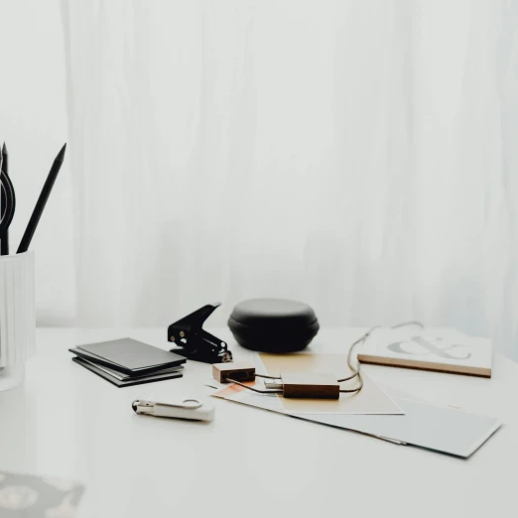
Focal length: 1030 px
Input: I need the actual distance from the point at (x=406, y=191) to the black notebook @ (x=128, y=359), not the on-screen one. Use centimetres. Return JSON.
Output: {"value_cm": 37.6}
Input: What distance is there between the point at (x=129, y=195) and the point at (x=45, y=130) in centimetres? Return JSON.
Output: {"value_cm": 11.4}
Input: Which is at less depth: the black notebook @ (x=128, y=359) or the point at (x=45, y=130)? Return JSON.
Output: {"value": "black notebook @ (x=128, y=359)"}
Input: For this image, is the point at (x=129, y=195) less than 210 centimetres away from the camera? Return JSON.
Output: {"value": true}
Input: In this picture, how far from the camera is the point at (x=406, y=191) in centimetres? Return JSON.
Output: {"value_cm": 104.4}
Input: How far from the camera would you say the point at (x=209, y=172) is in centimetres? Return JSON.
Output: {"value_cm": 105.0}
